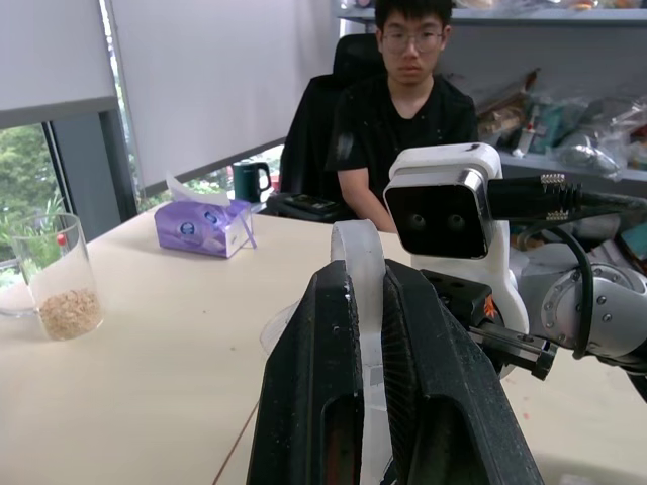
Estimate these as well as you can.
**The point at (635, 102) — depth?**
It's 1.253 meters away.

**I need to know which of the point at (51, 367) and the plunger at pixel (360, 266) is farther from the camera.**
That's the point at (51, 367).

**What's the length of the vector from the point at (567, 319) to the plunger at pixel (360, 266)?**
Just about 0.201 meters.

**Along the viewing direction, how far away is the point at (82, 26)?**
Its depth is about 0.790 meters.

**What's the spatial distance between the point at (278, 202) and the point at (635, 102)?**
I'd say 1.176 meters.

